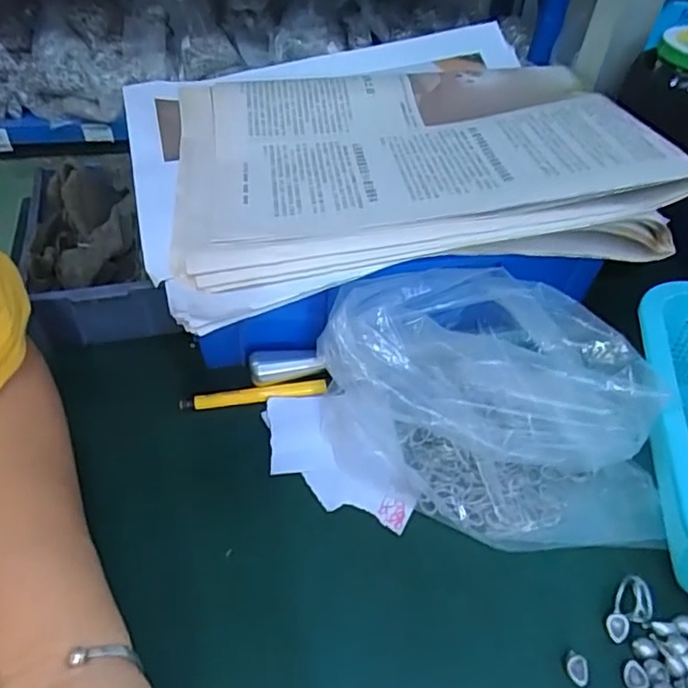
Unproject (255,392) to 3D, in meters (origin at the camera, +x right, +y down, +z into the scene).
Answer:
(-0.055, 0.030, 0.363)

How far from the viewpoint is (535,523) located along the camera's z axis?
1.052 feet

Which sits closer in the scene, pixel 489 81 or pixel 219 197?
pixel 219 197

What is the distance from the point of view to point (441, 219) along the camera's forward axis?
11.88 inches

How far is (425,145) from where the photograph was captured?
0.357m

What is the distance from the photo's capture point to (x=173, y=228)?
12.64 inches

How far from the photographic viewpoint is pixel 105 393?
367 mm

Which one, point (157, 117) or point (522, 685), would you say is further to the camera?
point (157, 117)

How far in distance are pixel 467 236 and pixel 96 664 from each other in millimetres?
245

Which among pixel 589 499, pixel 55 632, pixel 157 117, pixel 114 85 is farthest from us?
pixel 114 85

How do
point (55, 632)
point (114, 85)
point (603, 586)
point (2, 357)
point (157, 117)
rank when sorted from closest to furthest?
point (55, 632) < point (2, 357) < point (603, 586) < point (157, 117) < point (114, 85)

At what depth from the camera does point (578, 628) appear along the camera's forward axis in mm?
289

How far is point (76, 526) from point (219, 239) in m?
0.150

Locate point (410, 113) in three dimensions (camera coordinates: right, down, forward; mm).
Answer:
(44, -153, 384)

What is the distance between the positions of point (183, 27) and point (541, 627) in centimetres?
226.4

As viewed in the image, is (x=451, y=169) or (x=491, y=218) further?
(x=451, y=169)

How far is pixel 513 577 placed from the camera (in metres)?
0.305

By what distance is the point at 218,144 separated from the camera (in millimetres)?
377

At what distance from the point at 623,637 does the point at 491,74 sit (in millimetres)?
364

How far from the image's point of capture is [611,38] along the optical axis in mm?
386

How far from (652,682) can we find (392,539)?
0.436ft

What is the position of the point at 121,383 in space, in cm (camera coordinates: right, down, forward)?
(-14.3, 2.5, 37.3)

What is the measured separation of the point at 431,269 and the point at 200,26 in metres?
2.044
